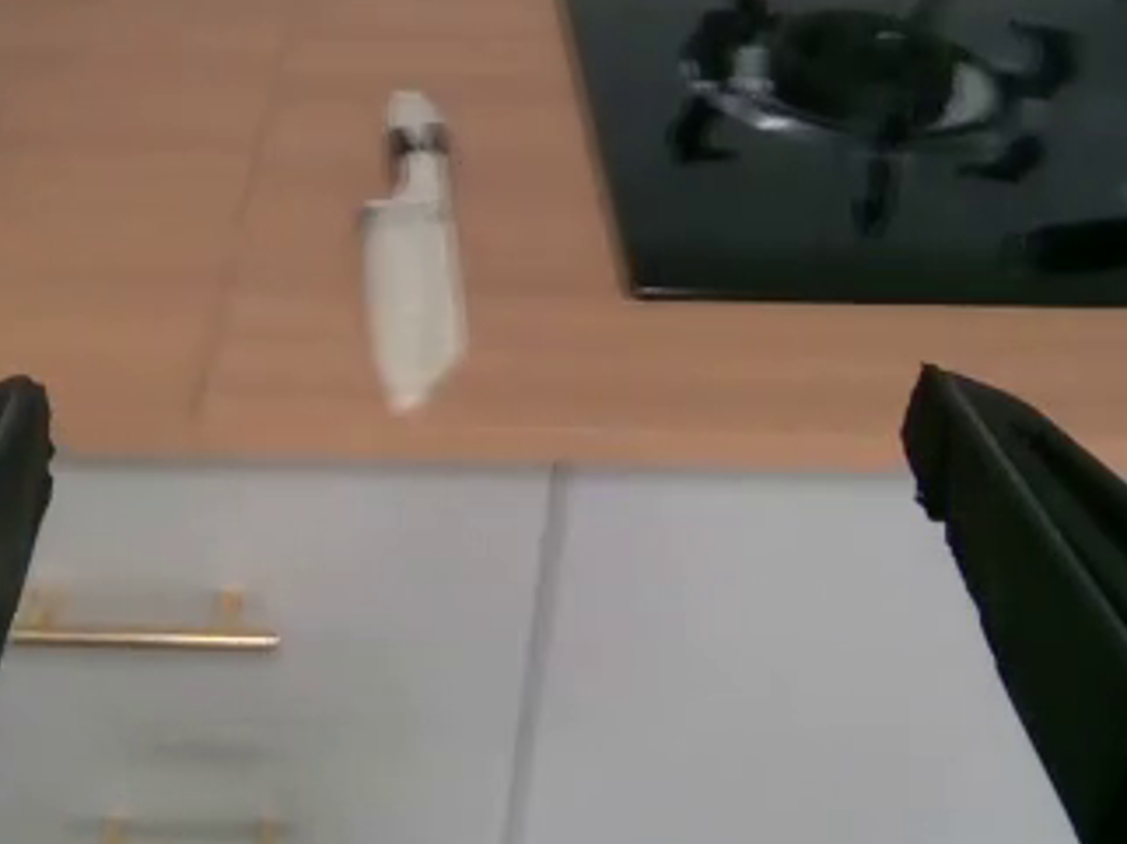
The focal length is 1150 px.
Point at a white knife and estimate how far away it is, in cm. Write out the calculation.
Position in the image: (418, 306)
Endpoints: (366, 255), (457, 246)
Size in pixels = √((457 - 366)² + (255 - 246)²) = 91 px
Real size ≈ 4.5 cm
Distance = focal length · real size / size in pixels = 1150 · 4.5 / 91 = 56.9 cm
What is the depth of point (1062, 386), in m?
0.519
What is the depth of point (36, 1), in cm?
82.8
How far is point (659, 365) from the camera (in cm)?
52.8
